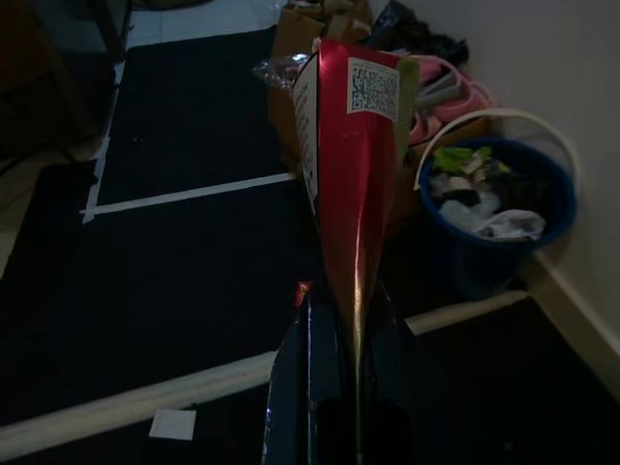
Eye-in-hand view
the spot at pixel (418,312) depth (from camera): 0.92 m.
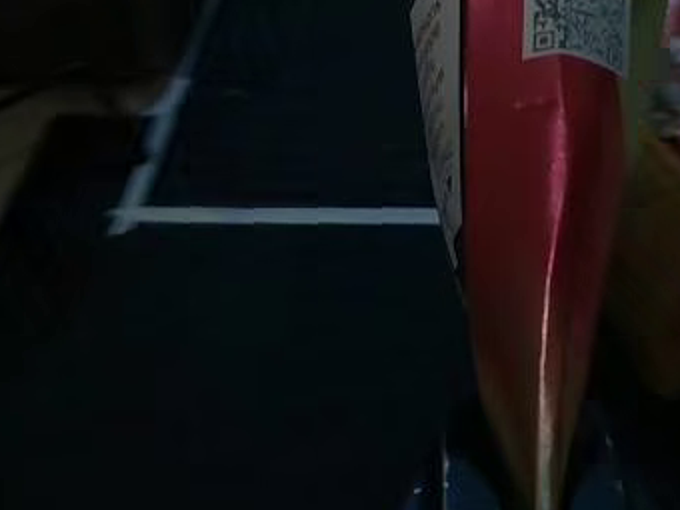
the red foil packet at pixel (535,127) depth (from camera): 0.09 m.
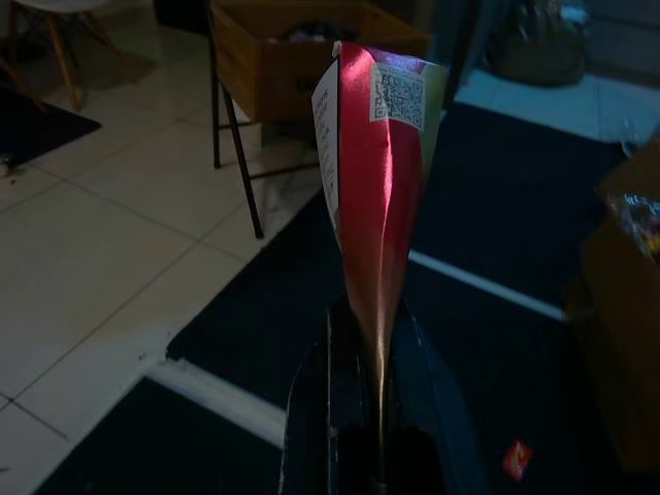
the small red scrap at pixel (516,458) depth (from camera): 0.81 m.
